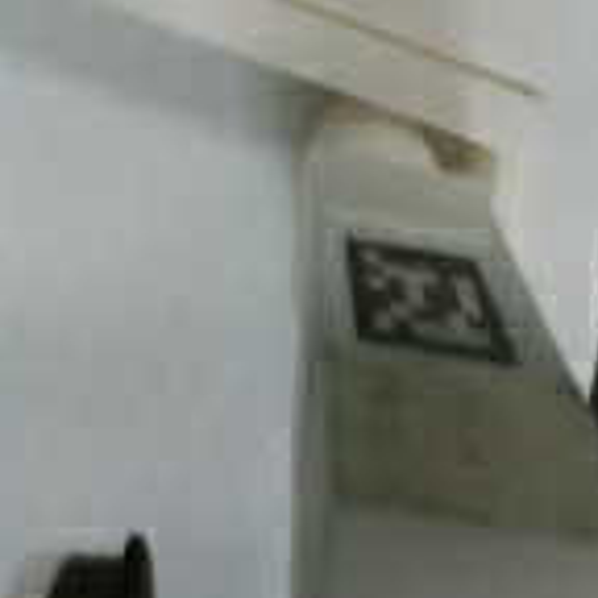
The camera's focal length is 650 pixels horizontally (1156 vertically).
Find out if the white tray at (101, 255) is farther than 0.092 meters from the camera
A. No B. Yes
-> B.
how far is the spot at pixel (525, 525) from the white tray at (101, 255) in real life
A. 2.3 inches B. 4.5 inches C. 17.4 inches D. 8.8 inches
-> B.
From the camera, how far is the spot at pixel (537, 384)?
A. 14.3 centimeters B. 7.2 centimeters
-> B.
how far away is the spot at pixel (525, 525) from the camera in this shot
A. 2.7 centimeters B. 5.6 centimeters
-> B.
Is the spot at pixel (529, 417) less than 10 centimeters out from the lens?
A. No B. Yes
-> B.
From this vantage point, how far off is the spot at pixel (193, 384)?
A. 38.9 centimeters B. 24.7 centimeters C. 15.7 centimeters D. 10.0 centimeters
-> C.
